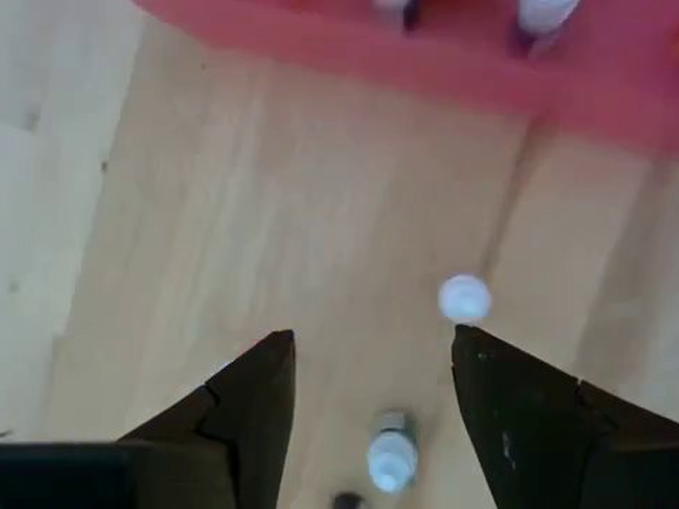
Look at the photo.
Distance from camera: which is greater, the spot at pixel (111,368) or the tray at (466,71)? The spot at pixel (111,368).
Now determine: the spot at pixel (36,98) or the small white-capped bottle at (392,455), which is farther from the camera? The spot at pixel (36,98).
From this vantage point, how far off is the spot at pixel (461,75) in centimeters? About 19.6 cm.
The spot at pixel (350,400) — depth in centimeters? About 21.0 cm.
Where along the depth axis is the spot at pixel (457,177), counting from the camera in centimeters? About 19.8 cm.
